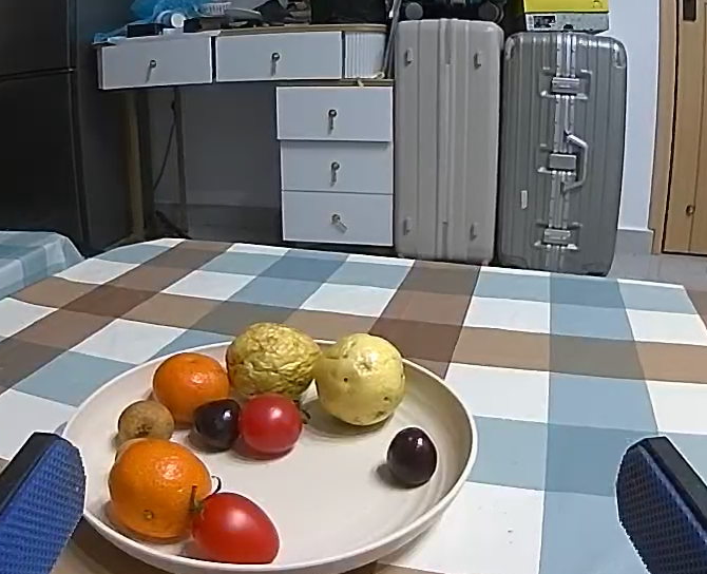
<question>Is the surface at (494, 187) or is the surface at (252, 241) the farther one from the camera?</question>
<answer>The farther one is the surface at (252, 241).</answer>
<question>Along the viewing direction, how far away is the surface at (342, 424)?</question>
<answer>0.35 metres, roughly.</answer>
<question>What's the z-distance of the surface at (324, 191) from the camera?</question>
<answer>It's about 1.94 metres away.</answer>
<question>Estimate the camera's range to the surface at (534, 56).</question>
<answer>That's 1.65 metres.</answer>
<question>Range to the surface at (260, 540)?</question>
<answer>It's 0.23 metres away.</answer>
